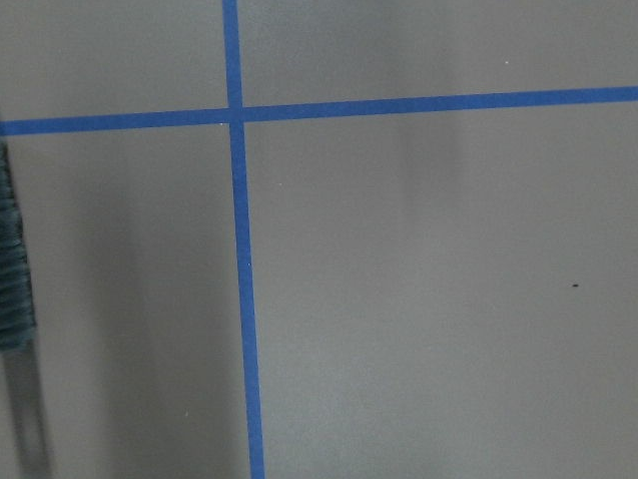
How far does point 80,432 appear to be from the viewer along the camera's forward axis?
0.326 m

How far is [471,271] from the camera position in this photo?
1.049 ft

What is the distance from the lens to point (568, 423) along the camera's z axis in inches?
12.87

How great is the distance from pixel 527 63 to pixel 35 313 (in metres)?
0.377

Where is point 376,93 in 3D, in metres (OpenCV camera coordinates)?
(0.038, -0.098, 0.311)

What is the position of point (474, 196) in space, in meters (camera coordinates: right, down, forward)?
(0.106, -0.029, 0.316)

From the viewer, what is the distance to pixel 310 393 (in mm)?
325

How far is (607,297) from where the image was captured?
0.321 m

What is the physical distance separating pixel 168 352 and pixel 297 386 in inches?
3.66

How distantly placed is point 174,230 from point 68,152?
8.8 centimetres

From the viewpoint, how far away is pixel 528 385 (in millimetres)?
325

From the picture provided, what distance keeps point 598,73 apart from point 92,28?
1.119 ft

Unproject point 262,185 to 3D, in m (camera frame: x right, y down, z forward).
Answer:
(-0.038, -0.037, 0.315)

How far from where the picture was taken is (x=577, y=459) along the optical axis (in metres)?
0.328

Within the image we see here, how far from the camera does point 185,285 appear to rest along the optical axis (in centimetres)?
31.9

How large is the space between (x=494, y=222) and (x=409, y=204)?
60 millimetres

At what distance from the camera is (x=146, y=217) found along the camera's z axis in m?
0.316

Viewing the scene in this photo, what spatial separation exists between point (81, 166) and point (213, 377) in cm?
17.0
